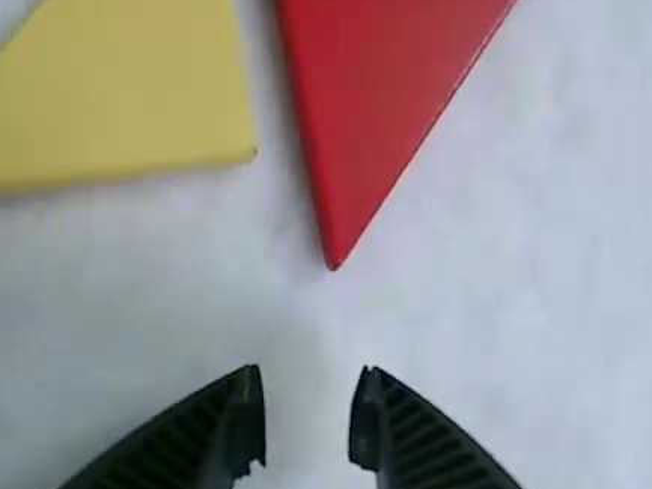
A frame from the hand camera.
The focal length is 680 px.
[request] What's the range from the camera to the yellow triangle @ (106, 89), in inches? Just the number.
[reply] 5.3
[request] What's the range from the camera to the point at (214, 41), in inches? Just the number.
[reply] 5.6
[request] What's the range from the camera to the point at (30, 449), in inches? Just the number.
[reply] 5.1
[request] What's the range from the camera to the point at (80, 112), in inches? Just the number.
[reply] 5.3
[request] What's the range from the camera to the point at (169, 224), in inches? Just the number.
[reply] 5.5
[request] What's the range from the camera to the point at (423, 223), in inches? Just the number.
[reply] 6.1
